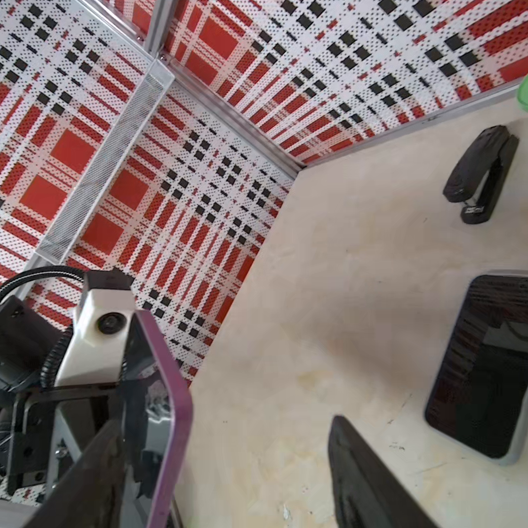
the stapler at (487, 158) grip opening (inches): 2.1
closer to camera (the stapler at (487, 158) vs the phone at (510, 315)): phone
